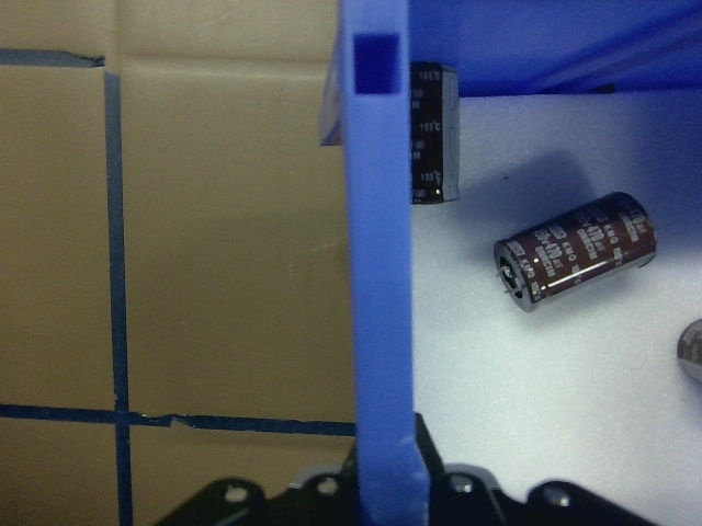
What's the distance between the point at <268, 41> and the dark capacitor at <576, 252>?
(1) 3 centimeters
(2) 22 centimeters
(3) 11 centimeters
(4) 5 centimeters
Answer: 2
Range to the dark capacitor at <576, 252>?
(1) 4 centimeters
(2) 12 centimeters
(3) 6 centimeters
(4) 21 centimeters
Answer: 4
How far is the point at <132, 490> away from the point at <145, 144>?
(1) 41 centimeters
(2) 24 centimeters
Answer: 2
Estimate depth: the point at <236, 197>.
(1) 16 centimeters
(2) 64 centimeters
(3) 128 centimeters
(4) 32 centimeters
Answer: 4
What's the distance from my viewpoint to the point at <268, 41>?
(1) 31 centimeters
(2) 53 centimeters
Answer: 1
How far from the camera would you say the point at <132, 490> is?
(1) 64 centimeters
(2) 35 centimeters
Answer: 2
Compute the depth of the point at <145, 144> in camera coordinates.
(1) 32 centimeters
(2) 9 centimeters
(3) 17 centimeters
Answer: 1
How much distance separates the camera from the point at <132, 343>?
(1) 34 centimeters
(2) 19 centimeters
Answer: 1
